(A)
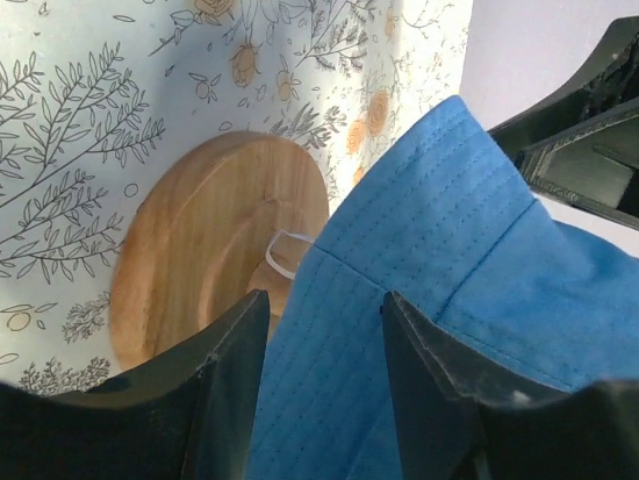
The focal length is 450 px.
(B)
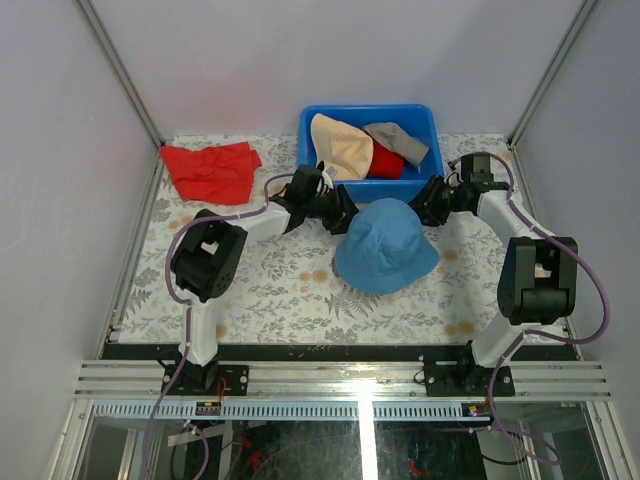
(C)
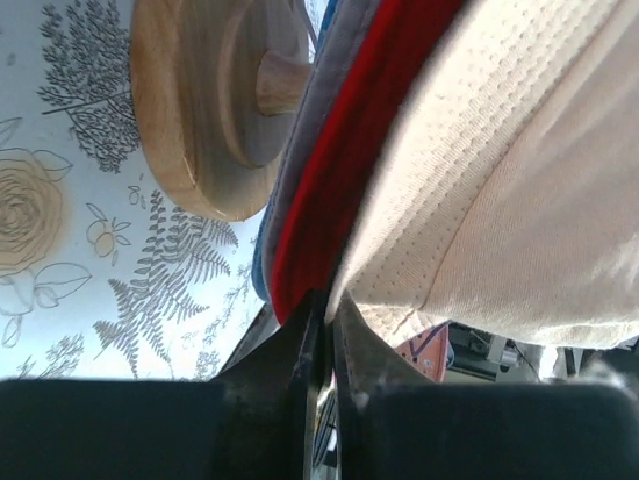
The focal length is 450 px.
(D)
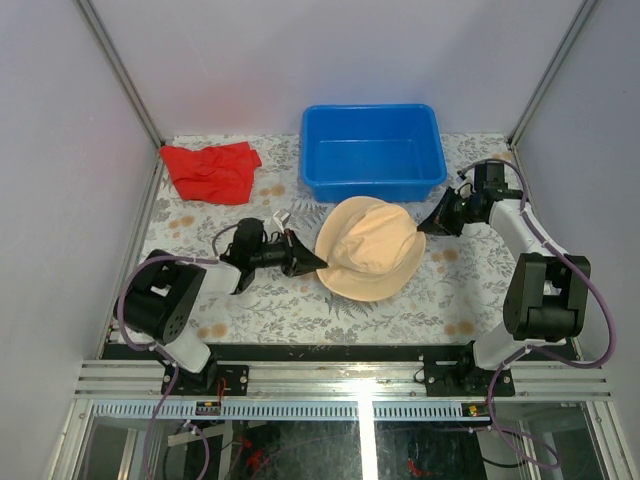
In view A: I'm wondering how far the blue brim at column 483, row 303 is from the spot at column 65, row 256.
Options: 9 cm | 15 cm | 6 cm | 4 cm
15 cm
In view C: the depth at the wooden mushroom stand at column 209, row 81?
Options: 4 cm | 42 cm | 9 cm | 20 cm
20 cm
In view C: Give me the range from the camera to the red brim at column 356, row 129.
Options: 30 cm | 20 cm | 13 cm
13 cm
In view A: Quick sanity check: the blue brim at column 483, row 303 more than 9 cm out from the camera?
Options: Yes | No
Yes
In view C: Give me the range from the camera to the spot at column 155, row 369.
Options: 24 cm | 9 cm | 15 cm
24 cm
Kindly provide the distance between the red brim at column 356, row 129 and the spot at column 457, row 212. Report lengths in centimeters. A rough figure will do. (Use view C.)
7 cm
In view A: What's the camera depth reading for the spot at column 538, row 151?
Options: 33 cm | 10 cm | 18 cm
18 cm
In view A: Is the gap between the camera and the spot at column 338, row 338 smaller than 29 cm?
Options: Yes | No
Yes
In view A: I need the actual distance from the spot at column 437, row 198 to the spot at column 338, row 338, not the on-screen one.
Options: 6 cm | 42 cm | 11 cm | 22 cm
6 cm
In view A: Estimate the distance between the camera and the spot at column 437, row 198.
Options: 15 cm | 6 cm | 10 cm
15 cm
